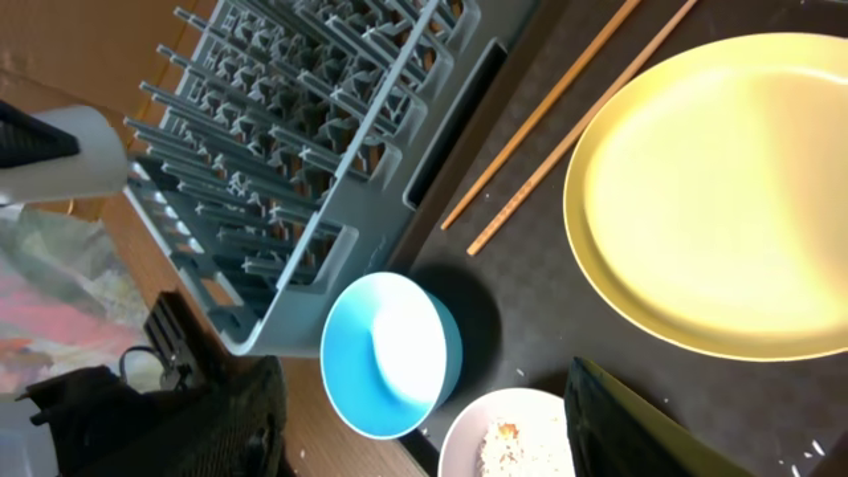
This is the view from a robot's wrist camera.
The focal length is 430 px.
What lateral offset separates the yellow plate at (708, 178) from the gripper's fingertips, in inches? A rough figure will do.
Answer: right by 7 inches
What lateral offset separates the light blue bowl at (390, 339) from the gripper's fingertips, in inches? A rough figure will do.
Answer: left by 1 inch
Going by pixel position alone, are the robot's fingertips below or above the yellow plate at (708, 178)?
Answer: below
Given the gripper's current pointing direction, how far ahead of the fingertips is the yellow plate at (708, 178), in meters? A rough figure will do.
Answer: around 0.18 meters
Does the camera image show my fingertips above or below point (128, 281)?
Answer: below
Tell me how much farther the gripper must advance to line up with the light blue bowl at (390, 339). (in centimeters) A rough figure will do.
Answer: around 23 centimeters
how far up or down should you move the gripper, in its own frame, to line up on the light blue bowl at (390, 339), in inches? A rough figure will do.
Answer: down by 6 inches
